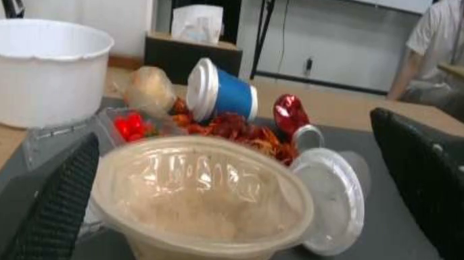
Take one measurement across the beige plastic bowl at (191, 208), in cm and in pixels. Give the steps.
True size ≈ 18.6 cm
Edge pixels: (94, 208), (314, 208)
Size in the image = 314 - 94 = 220 px
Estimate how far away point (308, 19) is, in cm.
288.7
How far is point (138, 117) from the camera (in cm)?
48.3
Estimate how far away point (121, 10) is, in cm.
74.7
